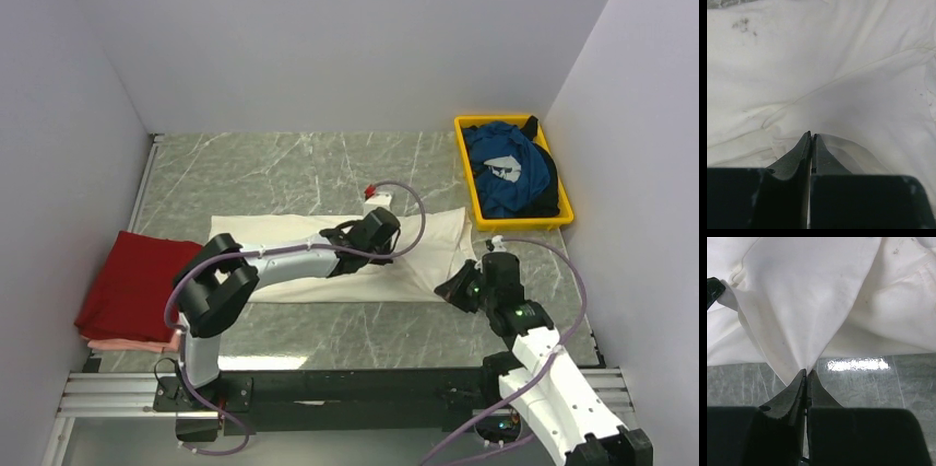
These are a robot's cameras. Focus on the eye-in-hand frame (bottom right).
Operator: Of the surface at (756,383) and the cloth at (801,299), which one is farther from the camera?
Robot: My answer is the surface at (756,383).
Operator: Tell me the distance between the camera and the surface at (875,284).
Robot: Approximately 16 centimeters.
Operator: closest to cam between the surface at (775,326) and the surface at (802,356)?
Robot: The surface at (802,356) is in front.
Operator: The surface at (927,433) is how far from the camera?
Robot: Somewhere near 17 centimeters.
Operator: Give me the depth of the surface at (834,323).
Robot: It's 17 centimeters away.
